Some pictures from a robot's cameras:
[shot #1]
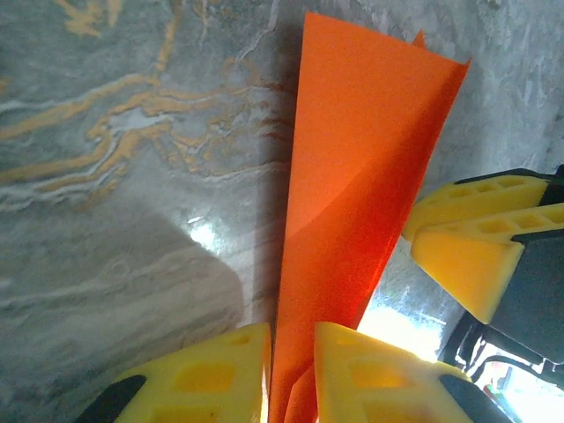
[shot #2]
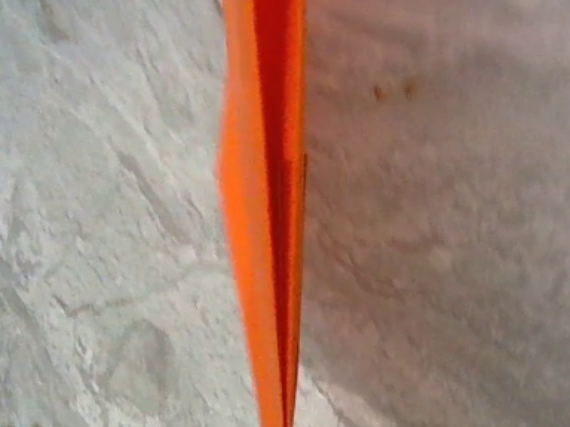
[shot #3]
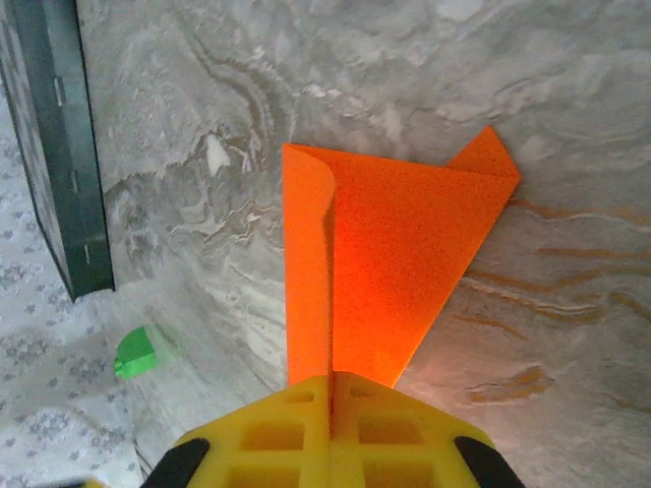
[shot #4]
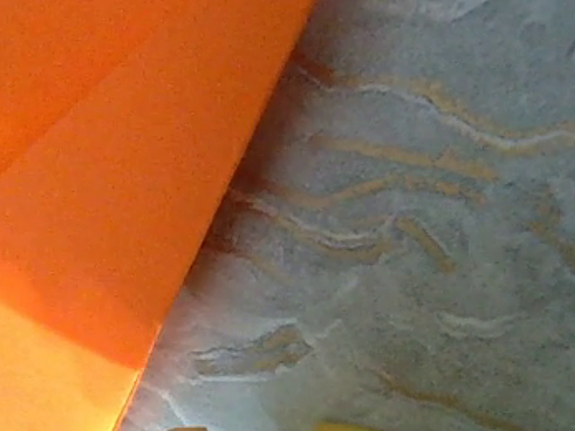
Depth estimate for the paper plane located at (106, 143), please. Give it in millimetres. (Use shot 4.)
77
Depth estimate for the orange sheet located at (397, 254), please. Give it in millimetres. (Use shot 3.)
105
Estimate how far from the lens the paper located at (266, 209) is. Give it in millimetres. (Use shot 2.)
76
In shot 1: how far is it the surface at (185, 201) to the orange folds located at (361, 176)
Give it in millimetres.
62
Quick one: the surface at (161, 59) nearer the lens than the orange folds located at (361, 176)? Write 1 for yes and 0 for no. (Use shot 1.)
1
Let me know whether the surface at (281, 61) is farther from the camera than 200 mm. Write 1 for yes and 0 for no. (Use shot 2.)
0
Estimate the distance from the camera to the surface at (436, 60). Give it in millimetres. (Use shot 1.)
125
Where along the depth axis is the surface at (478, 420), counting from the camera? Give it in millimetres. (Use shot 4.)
78
